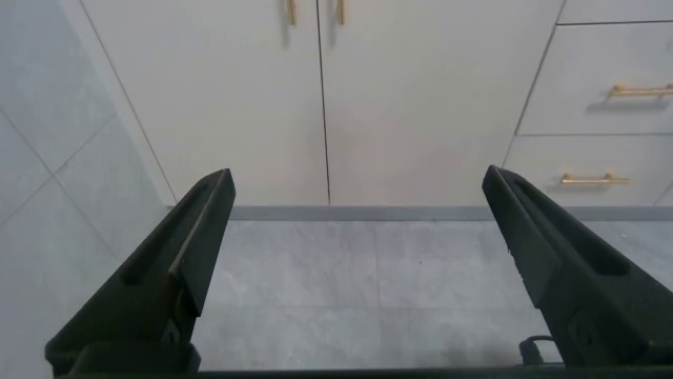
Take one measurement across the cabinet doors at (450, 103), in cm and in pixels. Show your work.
Actual span ≈ 42.1 cm
Endpoints: (325, 103), (525, 103)
Apparent span = 525 − 325 = 200 px
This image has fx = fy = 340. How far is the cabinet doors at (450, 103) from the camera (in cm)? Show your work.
Distance from the camera = focal length × actual span / apparent span = 340 × 42.1 / 200 = 71.6 cm
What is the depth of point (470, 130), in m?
0.766
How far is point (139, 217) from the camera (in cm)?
82.4
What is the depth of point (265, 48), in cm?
64.8
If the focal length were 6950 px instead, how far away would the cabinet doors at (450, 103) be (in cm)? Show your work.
Distance from the camera = focal length × actual span / apparent span = 6950 × 42.1 / 200 = 1463.0 cm
